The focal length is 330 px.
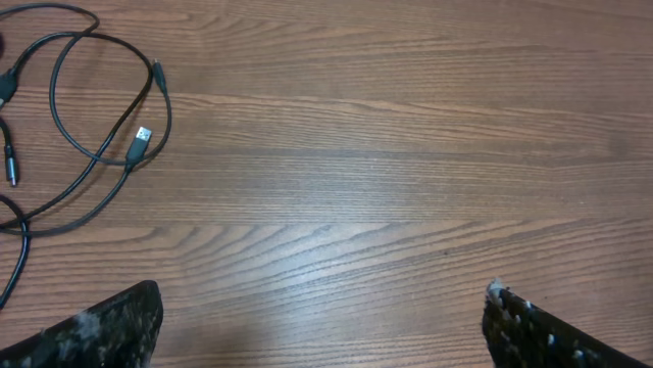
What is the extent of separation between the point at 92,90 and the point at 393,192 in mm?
365

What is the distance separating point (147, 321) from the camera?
8.8cm

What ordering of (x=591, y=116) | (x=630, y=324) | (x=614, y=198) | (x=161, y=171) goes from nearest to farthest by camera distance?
(x=161, y=171) → (x=630, y=324) → (x=614, y=198) → (x=591, y=116)

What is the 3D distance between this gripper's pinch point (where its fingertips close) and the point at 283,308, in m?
0.257

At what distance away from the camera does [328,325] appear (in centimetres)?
33.4

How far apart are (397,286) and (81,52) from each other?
1.484 ft

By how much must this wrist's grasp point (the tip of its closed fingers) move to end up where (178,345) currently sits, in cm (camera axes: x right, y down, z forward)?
(-13.8, 11.5, 21.0)

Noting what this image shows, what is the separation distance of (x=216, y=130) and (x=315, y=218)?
153 millimetres

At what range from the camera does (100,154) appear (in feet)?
1.133

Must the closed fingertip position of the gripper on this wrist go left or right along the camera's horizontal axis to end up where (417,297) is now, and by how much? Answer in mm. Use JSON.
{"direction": "right", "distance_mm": 99}

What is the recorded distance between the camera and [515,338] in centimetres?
8.0

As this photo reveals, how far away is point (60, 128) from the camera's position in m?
0.335

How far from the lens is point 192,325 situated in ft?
1.027

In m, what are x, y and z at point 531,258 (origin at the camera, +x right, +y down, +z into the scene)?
(0.246, 0.089, 0.399)

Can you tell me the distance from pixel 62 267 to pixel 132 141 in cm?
13.7

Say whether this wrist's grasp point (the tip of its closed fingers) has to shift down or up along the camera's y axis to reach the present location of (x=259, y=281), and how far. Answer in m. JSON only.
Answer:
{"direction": "down", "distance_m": 0.065}

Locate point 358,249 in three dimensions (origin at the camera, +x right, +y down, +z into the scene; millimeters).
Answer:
(34, 72, 365)

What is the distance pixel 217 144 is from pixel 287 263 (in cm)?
15.5

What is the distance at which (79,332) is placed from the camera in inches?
2.54

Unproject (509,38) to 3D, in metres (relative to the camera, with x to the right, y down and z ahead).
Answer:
(0.288, -0.232, 0.520)

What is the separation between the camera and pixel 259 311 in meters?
0.327

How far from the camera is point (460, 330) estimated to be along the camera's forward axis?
14.02 inches

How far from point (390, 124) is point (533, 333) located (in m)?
0.371

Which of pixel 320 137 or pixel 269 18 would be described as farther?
pixel 269 18

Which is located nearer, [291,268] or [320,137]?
[291,268]

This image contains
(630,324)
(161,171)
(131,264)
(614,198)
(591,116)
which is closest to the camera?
(131,264)

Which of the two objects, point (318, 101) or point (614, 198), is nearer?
point (318, 101)
